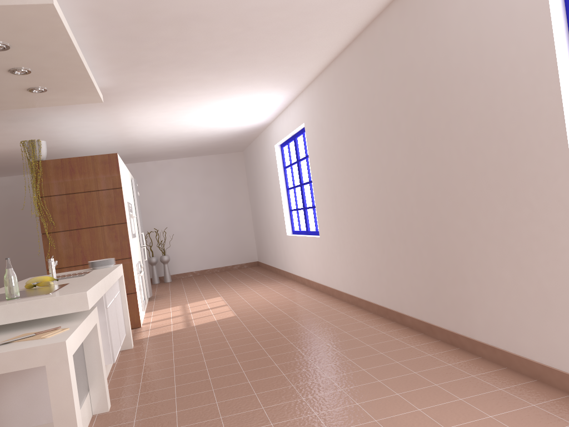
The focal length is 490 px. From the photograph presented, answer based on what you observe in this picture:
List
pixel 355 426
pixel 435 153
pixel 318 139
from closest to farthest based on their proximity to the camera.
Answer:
pixel 355 426 < pixel 435 153 < pixel 318 139

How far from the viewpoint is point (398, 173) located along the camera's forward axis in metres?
3.89

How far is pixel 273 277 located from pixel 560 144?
6.39 m

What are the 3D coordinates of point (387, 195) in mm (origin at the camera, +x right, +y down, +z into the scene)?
(860, -147, 4136)

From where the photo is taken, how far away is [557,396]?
95.0 inches

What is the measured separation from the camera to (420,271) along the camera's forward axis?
3.75m

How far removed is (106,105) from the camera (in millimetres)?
5409

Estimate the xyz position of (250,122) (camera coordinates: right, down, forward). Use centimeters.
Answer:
(-52, -138, 746)

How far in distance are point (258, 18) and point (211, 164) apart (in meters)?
7.09

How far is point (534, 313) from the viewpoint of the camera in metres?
2.61

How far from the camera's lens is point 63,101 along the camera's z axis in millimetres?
4520

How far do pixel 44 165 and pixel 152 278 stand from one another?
15.9 ft

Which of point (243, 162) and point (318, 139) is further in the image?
point (243, 162)

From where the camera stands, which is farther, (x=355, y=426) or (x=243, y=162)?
(x=243, y=162)

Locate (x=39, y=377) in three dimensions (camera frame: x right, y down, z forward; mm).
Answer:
(-1282, 860, 2581)

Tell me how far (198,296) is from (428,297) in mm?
4426

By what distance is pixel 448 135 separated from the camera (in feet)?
10.3

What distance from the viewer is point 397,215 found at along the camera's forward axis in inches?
158

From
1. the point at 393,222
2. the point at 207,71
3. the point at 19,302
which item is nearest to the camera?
the point at 19,302

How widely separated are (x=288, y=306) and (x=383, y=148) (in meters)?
2.39

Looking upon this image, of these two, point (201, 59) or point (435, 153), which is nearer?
point (435, 153)

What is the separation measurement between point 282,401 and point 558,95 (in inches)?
84.3

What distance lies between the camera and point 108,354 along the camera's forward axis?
11.8 ft
